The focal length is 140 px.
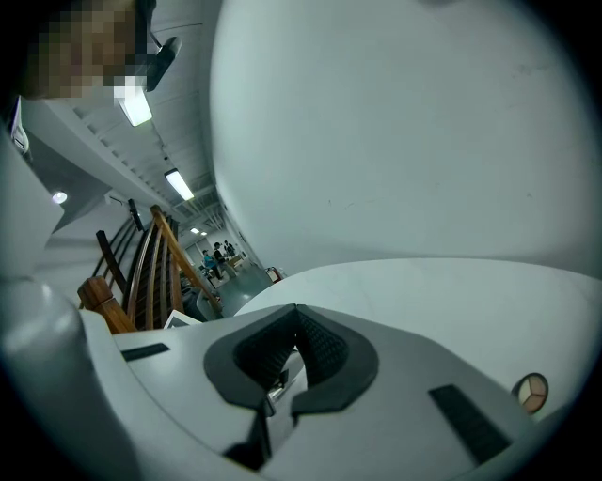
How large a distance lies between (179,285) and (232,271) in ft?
6.987

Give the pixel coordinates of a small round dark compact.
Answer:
(532, 392)

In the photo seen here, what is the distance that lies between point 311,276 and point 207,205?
4.136 metres

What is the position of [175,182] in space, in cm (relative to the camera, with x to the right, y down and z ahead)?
(-190.0, -84.7, 169.7)

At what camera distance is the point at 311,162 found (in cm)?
44.4

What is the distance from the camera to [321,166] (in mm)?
427

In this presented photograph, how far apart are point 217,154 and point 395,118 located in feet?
5.850

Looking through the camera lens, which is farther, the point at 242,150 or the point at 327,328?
the point at 242,150

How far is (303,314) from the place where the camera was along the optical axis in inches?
3.67

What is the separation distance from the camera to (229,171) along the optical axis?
130.0cm

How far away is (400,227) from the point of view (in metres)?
0.322

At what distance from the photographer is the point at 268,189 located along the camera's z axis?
81.7 cm

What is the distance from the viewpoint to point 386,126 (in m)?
0.223

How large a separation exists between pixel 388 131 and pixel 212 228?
14.984 feet

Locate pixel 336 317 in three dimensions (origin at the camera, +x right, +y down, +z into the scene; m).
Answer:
(0.024, 0.052, 0.085)

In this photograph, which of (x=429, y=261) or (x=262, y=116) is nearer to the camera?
(x=429, y=261)

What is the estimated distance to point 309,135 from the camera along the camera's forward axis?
385mm

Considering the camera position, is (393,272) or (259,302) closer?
(393,272)
